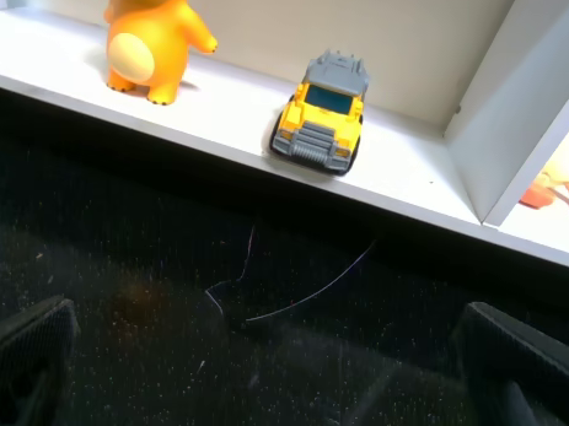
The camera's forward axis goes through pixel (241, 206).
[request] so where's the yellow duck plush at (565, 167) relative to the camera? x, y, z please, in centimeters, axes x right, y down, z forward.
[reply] 26.4, -3.2, 32.2
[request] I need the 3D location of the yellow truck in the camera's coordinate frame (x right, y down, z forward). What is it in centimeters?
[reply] 4.9, -4.5, 26.6
